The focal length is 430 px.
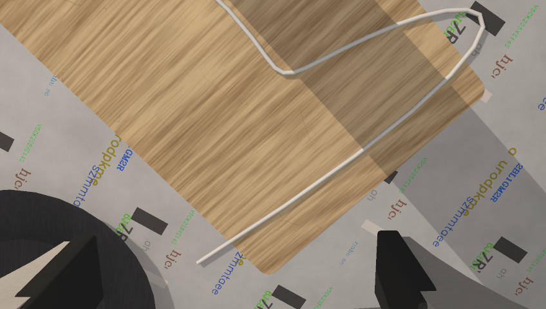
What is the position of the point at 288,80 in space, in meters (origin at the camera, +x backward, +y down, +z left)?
(-0.384, -0.066, -0.014)

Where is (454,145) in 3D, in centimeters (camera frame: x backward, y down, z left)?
(-40.1, -0.8, -16.8)

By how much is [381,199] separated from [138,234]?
23.7cm

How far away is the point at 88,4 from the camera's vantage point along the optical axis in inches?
14.41

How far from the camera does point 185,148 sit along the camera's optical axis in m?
0.398

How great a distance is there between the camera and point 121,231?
41.8cm

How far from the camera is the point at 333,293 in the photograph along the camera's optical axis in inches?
17.22

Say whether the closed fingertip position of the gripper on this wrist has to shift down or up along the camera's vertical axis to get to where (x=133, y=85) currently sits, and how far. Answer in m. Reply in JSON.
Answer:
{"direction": "up", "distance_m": 0.091}

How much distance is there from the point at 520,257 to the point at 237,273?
28.2 centimetres

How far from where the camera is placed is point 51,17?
1.208ft

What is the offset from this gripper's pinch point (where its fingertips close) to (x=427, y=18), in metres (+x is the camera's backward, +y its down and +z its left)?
(-0.255, -0.147, -0.143)

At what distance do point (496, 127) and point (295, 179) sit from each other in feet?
0.628

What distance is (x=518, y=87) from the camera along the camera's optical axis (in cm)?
38.8

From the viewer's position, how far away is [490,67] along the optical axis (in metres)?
0.383

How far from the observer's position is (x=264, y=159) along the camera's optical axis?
40.1 centimetres

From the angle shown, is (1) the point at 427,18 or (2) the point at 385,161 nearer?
(1) the point at 427,18

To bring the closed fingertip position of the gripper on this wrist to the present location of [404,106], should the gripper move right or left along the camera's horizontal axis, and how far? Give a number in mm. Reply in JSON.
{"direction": "right", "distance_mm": 129}

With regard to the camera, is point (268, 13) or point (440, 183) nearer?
point (268, 13)

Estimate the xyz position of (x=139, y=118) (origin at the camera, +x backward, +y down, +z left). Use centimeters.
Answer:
(-39.0, -3.3, 12.1)

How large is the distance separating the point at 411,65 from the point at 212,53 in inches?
6.95

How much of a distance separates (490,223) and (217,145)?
0.902 ft

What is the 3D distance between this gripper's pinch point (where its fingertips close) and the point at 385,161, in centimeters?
30.9

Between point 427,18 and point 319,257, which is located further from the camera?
point 319,257

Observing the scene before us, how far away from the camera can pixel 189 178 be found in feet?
1.329

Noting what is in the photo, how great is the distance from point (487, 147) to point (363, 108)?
123 mm
